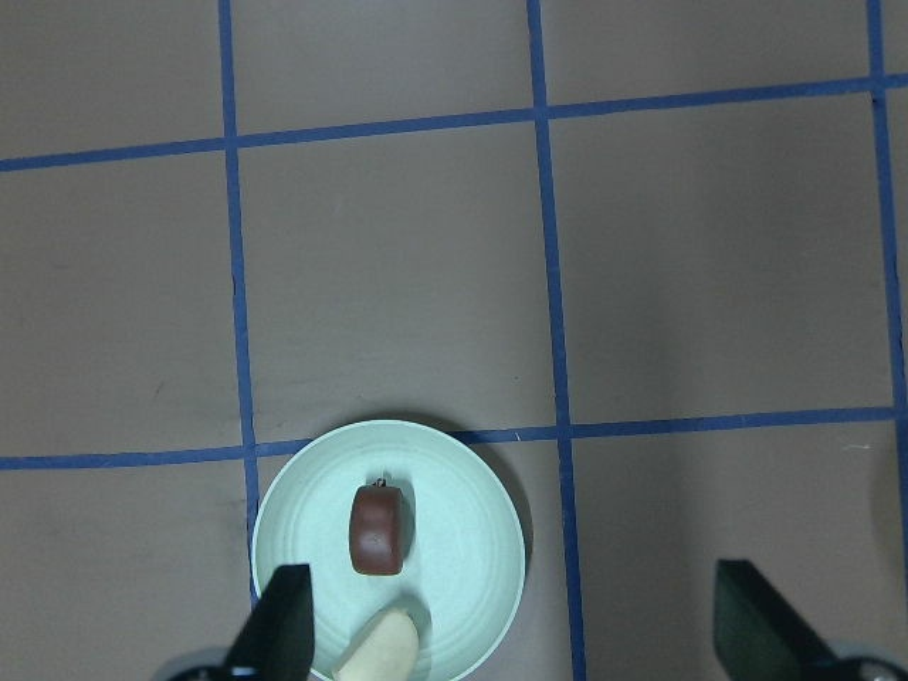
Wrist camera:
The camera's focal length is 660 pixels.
Is the brown bun at pixel (x=378, y=528) less wide than 6.5 cm?
[A] Yes [B] No
[A]

In camera terms, the target is the brown bun at pixel (x=378, y=528): what left/right, up/down and forward/back move should the cream bun at pixel (x=380, y=651) make to get there?
[A] left: 0.2 cm / up: 8.6 cm / forward: 0.2 cm [B] left: 0.2 cm / down: 8.6 cm / forward: 0.2 cm
[A]

